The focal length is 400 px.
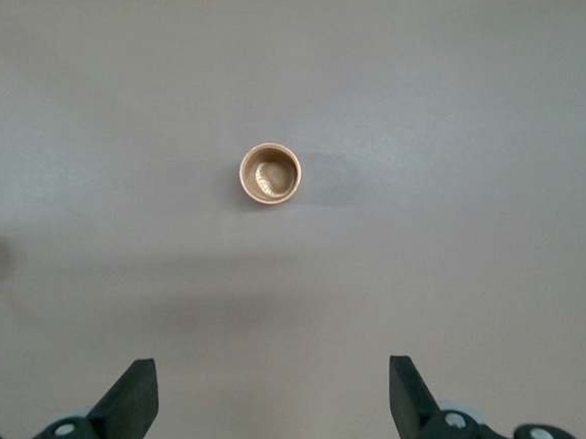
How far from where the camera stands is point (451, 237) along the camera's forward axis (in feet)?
2.110

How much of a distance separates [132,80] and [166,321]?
403mm

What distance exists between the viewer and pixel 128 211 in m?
0.661

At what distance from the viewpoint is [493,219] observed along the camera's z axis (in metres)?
0.639

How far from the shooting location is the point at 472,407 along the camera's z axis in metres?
0.661

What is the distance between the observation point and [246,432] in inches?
26.85

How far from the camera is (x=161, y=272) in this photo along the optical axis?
0.666 metres

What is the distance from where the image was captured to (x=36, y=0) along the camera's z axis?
0.643 m

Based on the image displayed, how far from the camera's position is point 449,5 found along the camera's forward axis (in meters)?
0.617

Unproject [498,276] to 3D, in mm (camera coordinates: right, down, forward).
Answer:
(342, 95, 645)

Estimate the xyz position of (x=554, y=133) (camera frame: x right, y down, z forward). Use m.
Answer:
(0.424, -0.139, 0.625)

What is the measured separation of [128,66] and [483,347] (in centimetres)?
75.1

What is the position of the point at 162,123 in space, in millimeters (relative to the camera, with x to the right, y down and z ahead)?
(-213, -157, 648)

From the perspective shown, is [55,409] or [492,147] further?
[55,409]

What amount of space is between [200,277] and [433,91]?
48.9 cm

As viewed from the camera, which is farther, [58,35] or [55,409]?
[55,409]

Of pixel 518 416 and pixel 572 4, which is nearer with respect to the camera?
pixel 572 4

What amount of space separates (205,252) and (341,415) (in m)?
0.364

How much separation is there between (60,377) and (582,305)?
0.898 m

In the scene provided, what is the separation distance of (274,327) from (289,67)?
429 mm

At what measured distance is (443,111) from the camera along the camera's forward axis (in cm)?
62.9
